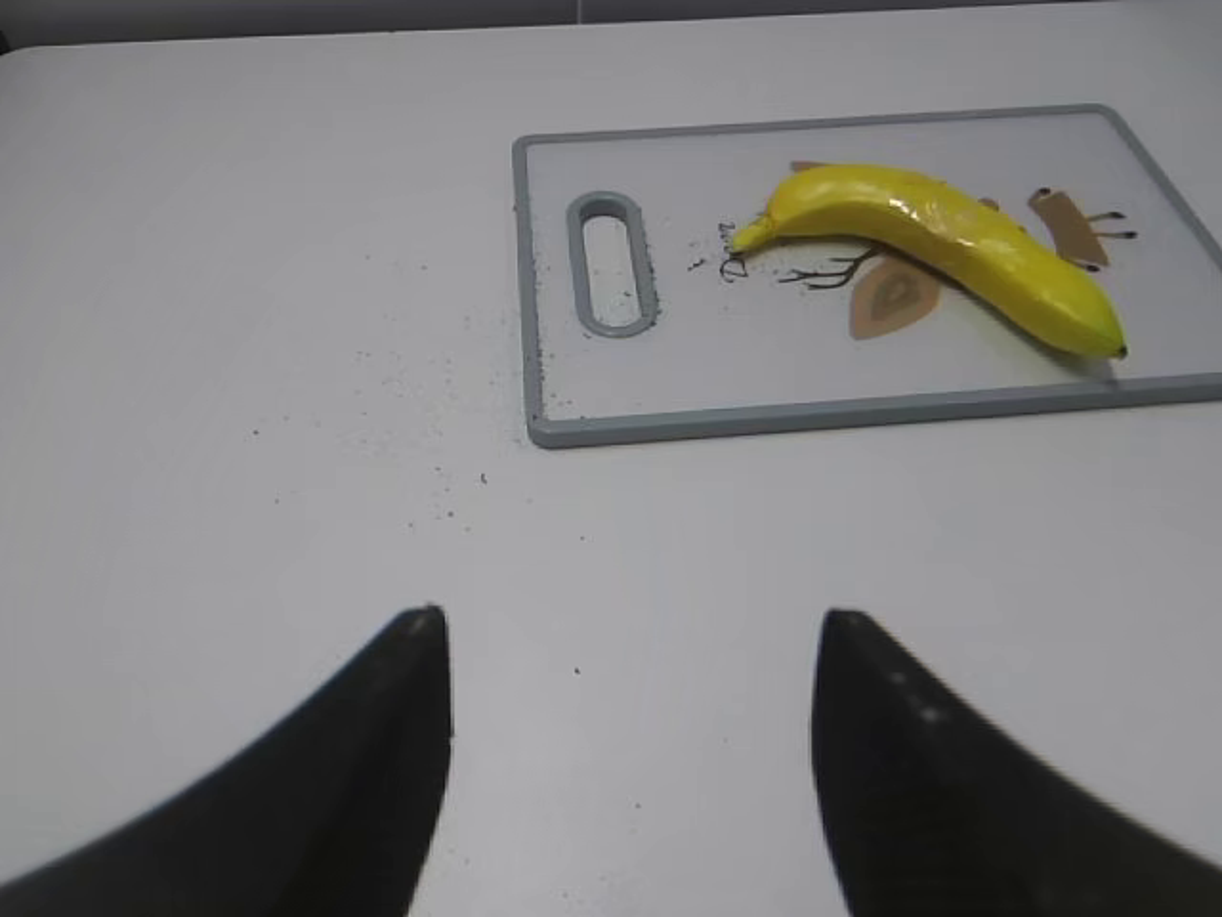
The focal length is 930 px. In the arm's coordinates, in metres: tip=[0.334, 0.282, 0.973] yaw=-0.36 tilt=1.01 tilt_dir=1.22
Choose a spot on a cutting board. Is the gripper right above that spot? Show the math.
Cutting board: at (841, 409)
Going straight down, the gripper lands: below the picture
Gap right in the picture ≈ 0.095 m
Gap up in the picture ≈ 0.216 m
Picture right, in the arm's axes = (cos(yaw), sin(yaw)) = (cos(-0.36), sin(-0.36)) = (0.936, -0.352)
Picture up, in the arm's axes = (-sin(yaw), cos(yaw)) = (0.352, 0.936)
Move = gap right * picture right + gap up * picture up = 0.095 * (0.936, -0.352) + 0.216 * (0.352, 0.936) = (0.165, 0.169) m
Target = tip + move = (0.334, 0.282) + (0.165, 0.169) = (0.499, 0.451) m
Length of the move = sqrt(0.165^2 + 0.169^2) = 0.236 m
Lined up (within 0.02 m)? 0.236 >= 0.02, so no
